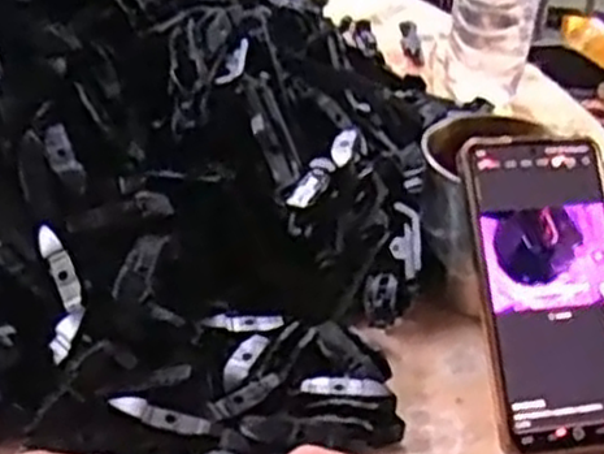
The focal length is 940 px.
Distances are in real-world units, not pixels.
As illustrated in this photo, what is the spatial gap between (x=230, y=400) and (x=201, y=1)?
279 millimetres

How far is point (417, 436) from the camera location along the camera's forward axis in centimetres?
46.5

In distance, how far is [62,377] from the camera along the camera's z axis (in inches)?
17.83

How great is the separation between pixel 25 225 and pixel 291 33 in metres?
0.279

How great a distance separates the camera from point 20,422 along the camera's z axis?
0.449 m

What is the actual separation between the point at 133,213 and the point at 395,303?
0.150 m

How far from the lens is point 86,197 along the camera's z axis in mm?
499

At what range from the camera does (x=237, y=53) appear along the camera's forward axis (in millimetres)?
588

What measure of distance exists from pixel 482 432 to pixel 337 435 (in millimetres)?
80

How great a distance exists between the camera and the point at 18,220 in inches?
19.26

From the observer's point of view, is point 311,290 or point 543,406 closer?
point 543,406

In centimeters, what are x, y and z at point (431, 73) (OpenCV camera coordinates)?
(11.5, -13.3, 83.3)

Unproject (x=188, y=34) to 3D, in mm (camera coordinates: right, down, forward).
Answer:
(-64, -110, 566)

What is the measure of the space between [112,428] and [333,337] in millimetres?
126

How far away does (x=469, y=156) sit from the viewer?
48.8 cm

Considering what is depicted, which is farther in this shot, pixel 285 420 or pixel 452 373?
pixel 452 373

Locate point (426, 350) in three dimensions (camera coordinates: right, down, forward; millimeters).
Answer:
(71, 70, 526)

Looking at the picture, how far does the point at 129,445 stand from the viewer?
0.435m

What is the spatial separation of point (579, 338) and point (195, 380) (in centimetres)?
19.7

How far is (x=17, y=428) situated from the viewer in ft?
1.469

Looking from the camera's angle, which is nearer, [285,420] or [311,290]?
[285,420]
